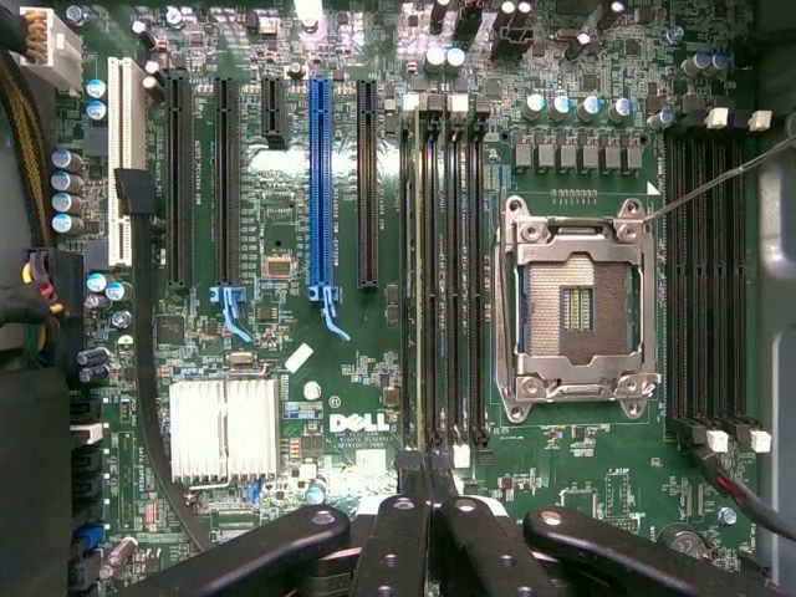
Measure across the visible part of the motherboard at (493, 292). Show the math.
Real span ≈ 30.0 cm
Opposite edges: (87, 297), (752, 290)
Apparent span = √((752 - 87)² + (297 - 290)²) = 665 px
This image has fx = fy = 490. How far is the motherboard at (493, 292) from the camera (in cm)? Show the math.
Depth = focal length · real span / apparent span = 490 · 30.0 / 665 = 22.1 cm
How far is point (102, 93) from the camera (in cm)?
20.3
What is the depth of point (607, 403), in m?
0.227
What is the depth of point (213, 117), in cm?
21.5
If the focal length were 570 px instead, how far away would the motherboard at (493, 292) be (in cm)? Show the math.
Depth = focal length · real span / apparent span = 570 · 30.0 / 665 = 25.7 cm
